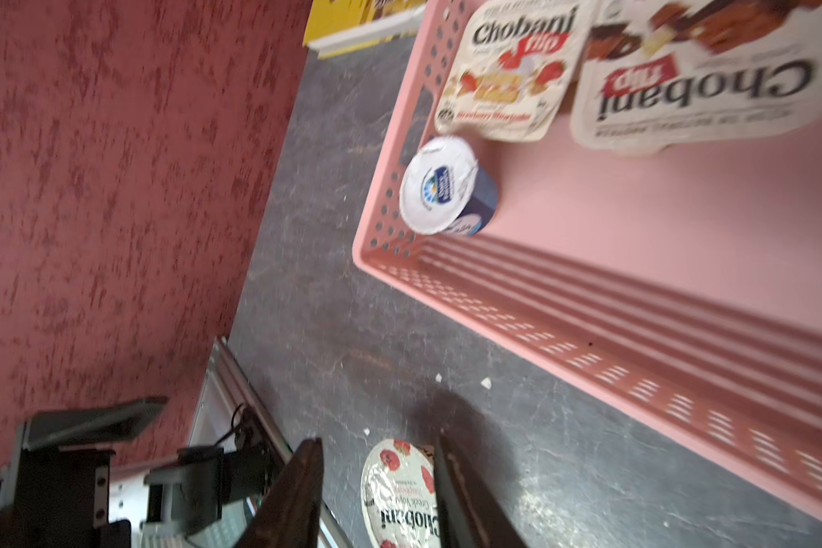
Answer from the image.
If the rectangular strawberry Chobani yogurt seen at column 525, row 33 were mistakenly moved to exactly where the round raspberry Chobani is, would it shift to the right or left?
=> left
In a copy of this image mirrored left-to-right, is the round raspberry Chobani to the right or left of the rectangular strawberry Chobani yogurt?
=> right
